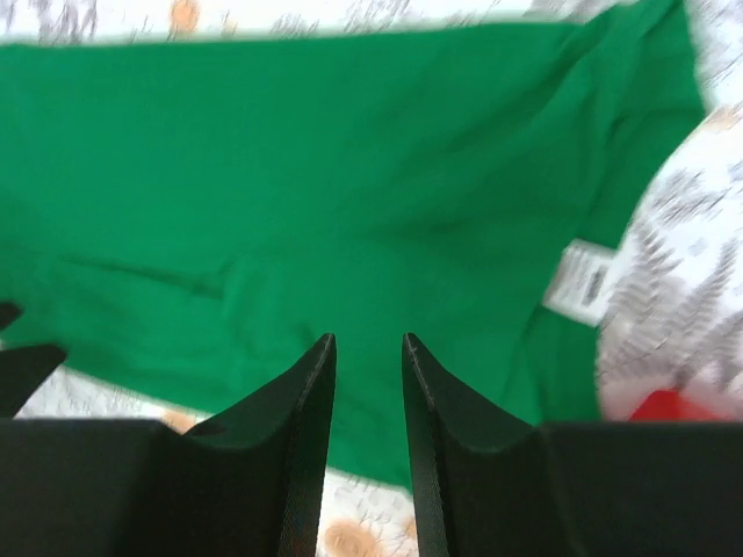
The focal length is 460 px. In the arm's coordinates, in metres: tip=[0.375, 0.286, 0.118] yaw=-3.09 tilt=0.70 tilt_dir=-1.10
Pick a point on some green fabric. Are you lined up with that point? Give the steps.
Green fabric: pixel (217, 203)
Going straight down, the gripper lands at: (431, 277)
Error right in the image ≈ -0.127 m
Error up in the image ≈ 0.036 m
Image right, in the arm's axes = (cos(yaw), sin(yaw)) = (cos(-3.09), sin(-3.09)) = (-0.999, -0.052)
Image up, in the arm's axes = (-sin(yaw), cos(yaw)) = (0.052, -0.999)
Move = error right × image right + error up × image up = -0.127 × (-0.999, -0.052) + 0.036 × (0.052, -0.999) = (0.129, -0.029) m
New position = tip + move = (0.375, 0.286) + (0.129, -0.029) = (0.504, 0.257) m
Length of the move = √(0.129² + (-0.029)²) = 0.132 m
Lined up (within 0.02 m)? 0.132 ≥ 0.02, so no
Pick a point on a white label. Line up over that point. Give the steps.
White label: pixel (578, 290)
Going straight down, the gripper lands at: (431, 277)
Error right in the image ≈ 0.072 m
Error up in the image ≈ -0.002 m
Image right, in the arm's axes = (cos(yaw), sin(yaw)) = (cos(-3.09), sin(-3.09)) = (-0.999, -0.052)
Image up, in the arm's axes = (-sin(yaw), cos(yaw)) = (0.052, -0.999)
Move = error right × image right + error up × image up = 0.072 × (-0.999, -0.052) + (-0.002) × (0.052, -0.999) = (-0.072, -0.002) m
New position = tip + move = (0.375, 0.286) + (-0.072, -0.002) = (0.303, 0.284) m
Length of the move = √((-0.072)² + (-0.002)²) = 0.072 m
Lined up to begin with (within 0.02 m)? 0.072 ≥ 0.02, so no
